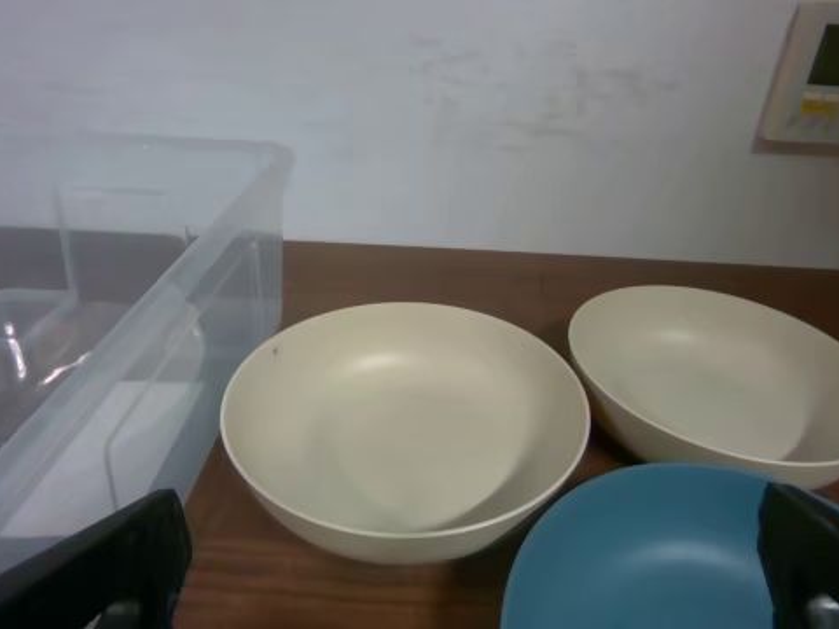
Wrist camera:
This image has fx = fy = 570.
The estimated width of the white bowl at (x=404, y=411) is 0.187 m.
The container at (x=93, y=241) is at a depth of 0.450 m.
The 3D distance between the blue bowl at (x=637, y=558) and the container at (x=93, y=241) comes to 0.453 m.
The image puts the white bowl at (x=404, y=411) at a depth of 0.378 m.
